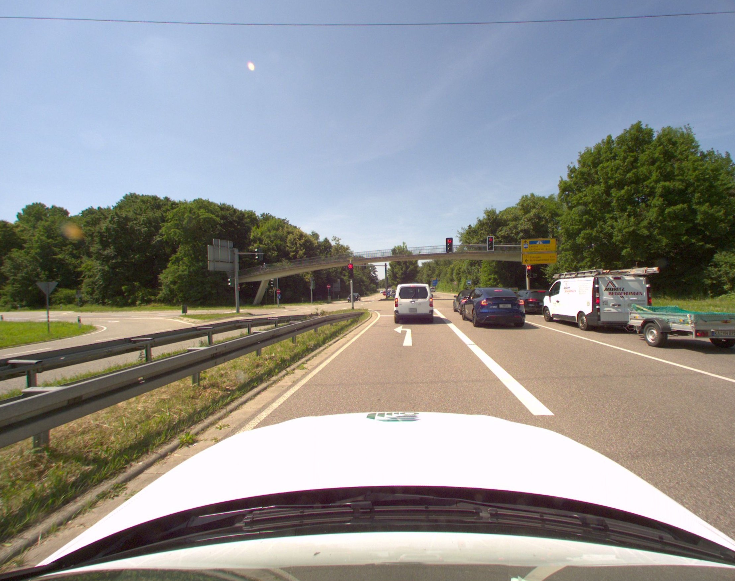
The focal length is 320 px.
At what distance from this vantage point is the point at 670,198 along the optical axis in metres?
21.4

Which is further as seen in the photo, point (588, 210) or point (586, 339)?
point (588, 210)

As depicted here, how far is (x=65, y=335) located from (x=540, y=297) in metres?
26.3

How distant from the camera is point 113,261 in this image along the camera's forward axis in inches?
2311

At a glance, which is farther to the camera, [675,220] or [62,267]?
[62,267]

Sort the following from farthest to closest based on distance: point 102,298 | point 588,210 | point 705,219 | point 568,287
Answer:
point 102,298 > point 588,210 > point 705,219 > point 568,287

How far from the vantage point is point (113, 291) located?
2388 inches

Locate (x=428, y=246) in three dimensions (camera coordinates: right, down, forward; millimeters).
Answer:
(8397, -5838, 43560)

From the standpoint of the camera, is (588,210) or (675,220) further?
(588,210)

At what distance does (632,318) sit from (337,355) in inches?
335

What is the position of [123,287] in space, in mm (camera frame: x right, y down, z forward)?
(-41240, -450, 57735)

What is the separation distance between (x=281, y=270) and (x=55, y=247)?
51022 millimetres

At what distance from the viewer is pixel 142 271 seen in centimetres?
6141

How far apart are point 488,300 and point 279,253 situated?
61.1 meters

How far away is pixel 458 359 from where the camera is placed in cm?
688

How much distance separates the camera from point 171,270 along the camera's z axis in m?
54.2

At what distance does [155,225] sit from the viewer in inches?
2446

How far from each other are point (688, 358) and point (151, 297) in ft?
221

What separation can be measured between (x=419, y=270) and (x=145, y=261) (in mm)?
49522

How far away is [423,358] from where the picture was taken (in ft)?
23.2

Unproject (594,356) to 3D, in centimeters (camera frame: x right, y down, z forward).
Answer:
(502, 143, 679)

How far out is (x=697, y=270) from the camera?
22.4m

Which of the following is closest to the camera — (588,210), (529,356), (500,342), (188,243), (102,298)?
(529,356)
